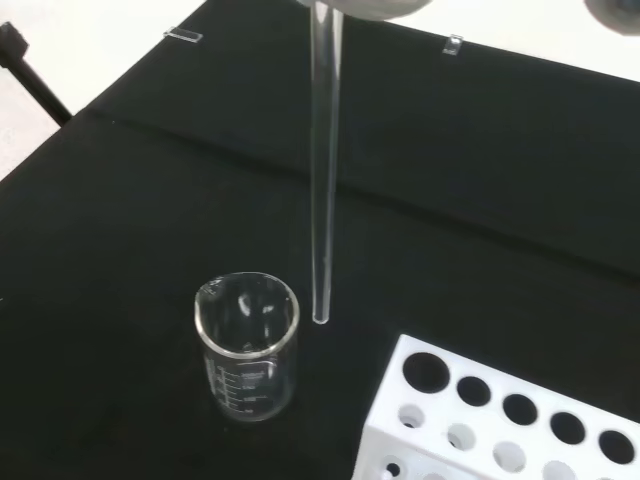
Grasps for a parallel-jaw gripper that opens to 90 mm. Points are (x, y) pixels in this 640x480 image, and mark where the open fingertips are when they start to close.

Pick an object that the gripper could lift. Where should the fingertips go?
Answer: [[182, 340], [313, 329]]

